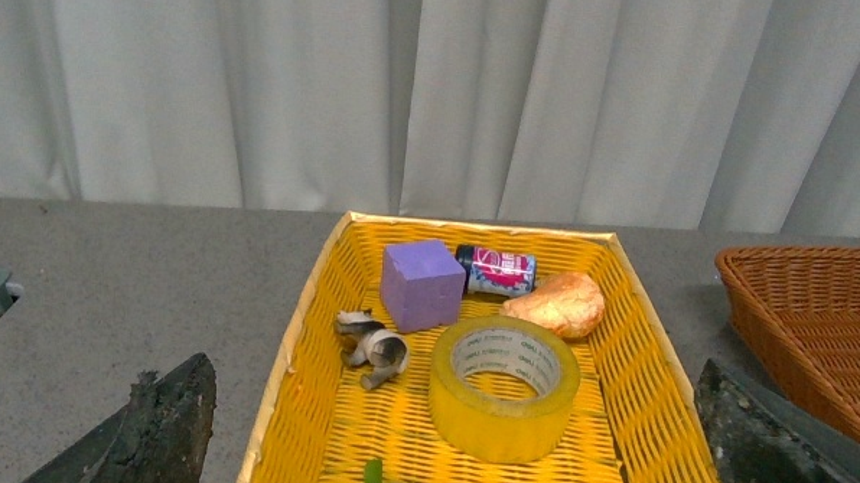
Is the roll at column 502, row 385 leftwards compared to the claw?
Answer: No
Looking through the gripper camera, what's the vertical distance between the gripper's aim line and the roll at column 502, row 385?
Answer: Roughly 25.6 cm down.
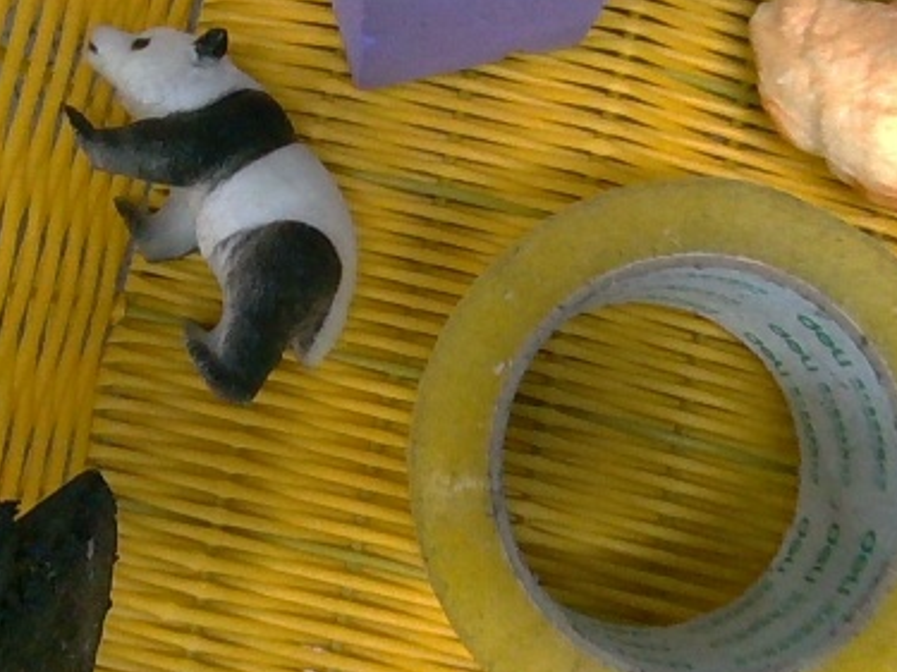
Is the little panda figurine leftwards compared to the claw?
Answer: Yes
